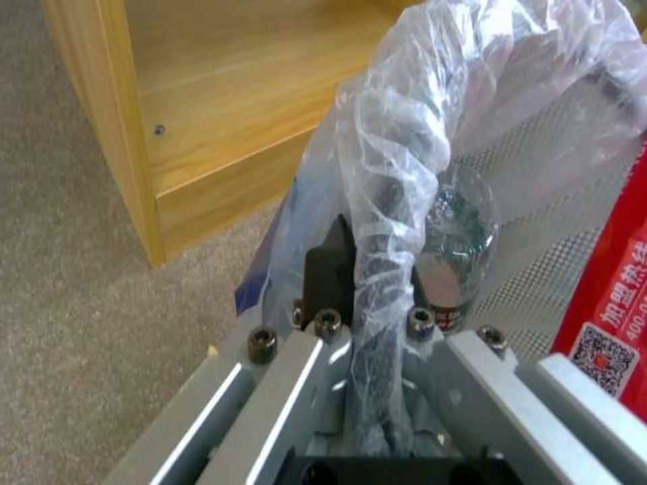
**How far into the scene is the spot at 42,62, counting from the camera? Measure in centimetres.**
About 50.0 cm from the camera.

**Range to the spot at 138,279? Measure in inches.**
Looks like 15.2 in.

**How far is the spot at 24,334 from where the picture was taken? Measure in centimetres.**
Somewhere near 33.2 cm.

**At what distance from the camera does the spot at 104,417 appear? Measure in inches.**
That's 12.5 in.

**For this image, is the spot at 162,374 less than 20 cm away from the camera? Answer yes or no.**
no

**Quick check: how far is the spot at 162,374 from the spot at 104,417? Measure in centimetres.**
They're about 5.7 cm apart.

